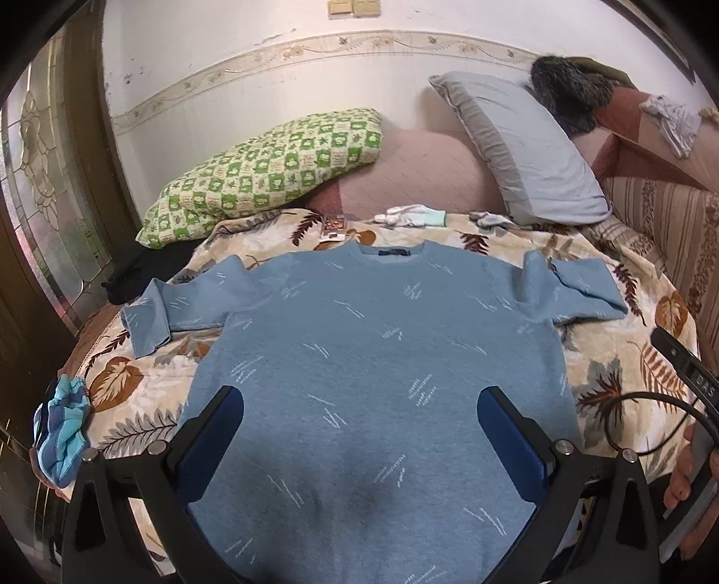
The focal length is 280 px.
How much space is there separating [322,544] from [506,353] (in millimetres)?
313

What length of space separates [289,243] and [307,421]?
1.457 ft

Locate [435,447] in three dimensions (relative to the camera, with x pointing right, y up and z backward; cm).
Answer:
(7.7, -13.8, -24.1)

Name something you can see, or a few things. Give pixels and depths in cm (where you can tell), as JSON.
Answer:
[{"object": "light blue sweater", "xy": [378, 359], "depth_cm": 34.0}, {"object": "blue striped cloth", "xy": [60, 431]}, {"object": "green checked pillow", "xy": [264, 176], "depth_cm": 56.3}, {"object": "leaf-patterned blanket", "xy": [606, 372]}, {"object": "grey pillow", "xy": [525, 148], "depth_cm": 51.9}]

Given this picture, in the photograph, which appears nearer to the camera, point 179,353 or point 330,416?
point 330,416

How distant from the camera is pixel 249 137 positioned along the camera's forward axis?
2.729 ft

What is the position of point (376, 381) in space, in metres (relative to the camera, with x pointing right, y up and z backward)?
(0.021, -0.083, -0.309)

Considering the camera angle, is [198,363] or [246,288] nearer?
[198,363]

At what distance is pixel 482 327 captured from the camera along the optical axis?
37.1cm

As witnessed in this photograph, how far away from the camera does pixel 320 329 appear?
1.287 ft

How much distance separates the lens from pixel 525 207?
1.731 feet

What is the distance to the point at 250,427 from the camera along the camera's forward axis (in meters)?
0.269

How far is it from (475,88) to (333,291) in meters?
0.736

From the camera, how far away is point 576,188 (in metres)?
0.509

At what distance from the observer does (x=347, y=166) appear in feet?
1.976

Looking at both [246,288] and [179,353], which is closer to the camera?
[179,353]

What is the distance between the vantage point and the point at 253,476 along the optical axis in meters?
0.228

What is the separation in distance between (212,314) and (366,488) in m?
0.360
